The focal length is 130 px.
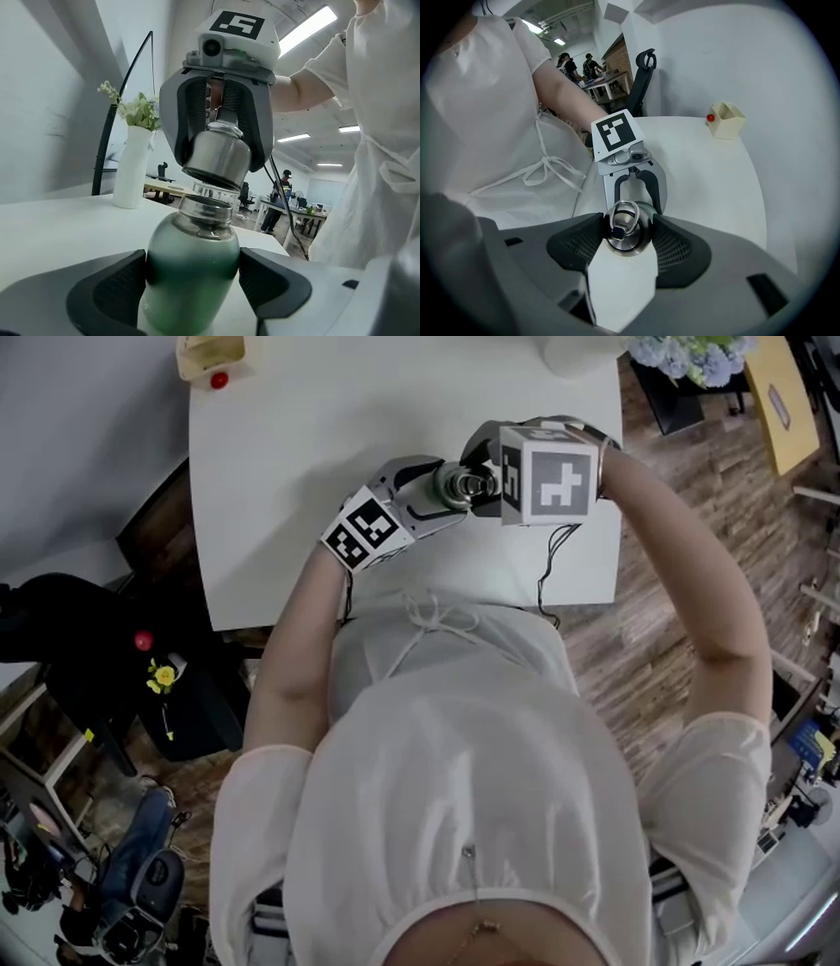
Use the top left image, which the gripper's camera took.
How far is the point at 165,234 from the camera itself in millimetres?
86

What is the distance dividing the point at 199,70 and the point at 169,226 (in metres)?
0.160

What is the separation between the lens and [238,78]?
12.7 centimetres

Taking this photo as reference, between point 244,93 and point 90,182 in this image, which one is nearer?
point 244,93

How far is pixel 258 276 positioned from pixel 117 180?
16.08 inches

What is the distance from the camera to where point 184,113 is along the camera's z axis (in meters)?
0.108

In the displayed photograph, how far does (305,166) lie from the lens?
5363 mm

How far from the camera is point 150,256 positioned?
82 mm

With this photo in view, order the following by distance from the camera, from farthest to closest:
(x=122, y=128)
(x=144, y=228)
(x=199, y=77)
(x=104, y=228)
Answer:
(x=122, y=128)
(x=144, y=228)
(x=104, y=228)
(x=199, y=77)

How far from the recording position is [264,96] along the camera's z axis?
119mm

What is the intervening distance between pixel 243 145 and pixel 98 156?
0.679m

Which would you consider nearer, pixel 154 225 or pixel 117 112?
pixel 154 225

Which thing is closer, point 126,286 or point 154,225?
point 126,286

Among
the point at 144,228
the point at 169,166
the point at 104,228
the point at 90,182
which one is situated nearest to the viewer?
the point at 104,228

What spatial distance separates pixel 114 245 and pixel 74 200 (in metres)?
0.233

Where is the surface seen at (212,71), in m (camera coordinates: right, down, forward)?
(0.005, -0.107, 0.131)

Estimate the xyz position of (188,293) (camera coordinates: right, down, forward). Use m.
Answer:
(-0.013, 0.090, 0.068)

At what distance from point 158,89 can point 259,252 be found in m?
2.961

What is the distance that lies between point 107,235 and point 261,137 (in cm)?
27.3

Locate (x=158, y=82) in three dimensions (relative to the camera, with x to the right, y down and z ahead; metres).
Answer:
(-0.907, -1.612, 2.085)

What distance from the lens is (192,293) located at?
68 mm

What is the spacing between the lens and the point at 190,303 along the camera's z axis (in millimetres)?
66

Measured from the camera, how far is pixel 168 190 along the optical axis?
1.231 m
